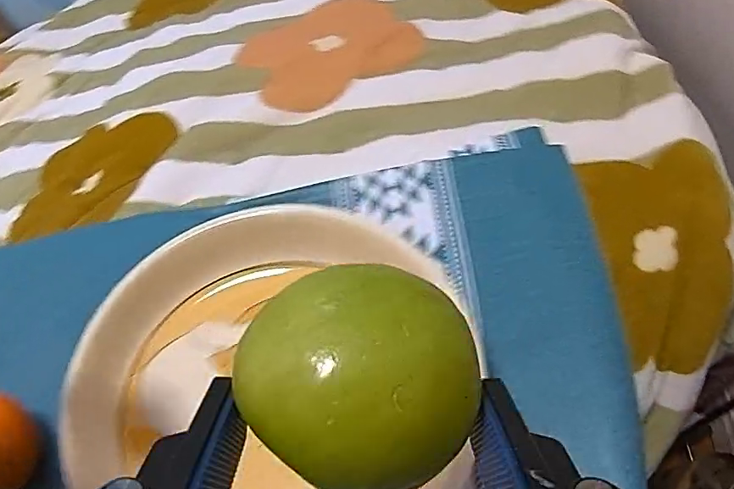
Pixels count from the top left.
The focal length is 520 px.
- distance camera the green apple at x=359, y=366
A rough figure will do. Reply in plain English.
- The green apple at x=359, y=366 sits 89 mm from the camera.
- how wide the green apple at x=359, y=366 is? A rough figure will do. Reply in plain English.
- Measured across, the green apple at x=359, y=366 comes to 47 mm.
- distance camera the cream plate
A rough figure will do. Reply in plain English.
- From the lens, the cream plate is about 273 mm away.
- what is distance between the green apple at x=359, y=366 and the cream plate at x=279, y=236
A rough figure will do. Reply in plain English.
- The 3D distance between the green apple at x=359, y=366 and the cream plate at x=279, y=236 comes to 191 mm.
